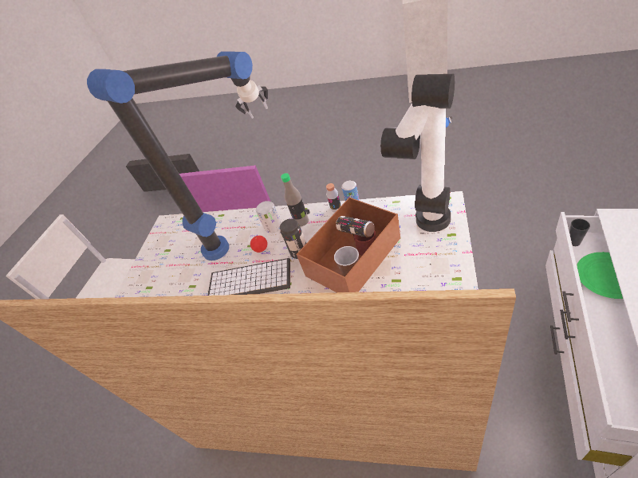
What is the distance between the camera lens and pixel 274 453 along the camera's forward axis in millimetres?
1910

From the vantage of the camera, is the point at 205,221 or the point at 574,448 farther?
the point at 574,448

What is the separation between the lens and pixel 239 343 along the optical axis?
1050mm

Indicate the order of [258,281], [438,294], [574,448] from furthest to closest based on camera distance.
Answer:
[574,448]
[258,281]
[438,294]

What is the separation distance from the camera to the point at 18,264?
1972 millimetres

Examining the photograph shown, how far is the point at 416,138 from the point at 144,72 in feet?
2.608

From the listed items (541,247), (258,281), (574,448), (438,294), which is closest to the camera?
(438,294)

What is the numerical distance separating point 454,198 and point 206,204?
1.827 m

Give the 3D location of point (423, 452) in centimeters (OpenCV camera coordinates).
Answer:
(41.2, 84.8, 158.5)

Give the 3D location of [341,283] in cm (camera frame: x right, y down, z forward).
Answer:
(7.0, 13.7, 123.4)

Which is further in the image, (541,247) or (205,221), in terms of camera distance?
(541,247)

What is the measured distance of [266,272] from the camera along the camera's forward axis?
142.2cm

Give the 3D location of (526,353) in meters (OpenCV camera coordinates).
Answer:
(1.021, 0.563, 1.967)

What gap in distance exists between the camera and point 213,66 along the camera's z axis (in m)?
1.236

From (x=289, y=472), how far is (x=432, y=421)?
89.4 cm

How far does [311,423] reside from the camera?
1483mm

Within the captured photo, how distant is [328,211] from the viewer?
62.36 inches

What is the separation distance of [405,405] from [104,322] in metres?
0.899

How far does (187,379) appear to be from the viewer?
4.271 feet

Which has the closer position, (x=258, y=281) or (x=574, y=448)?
(x=258, y=281)

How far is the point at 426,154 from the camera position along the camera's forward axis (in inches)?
47.97

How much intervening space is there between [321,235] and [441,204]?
408mm

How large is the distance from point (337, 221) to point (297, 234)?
144mm
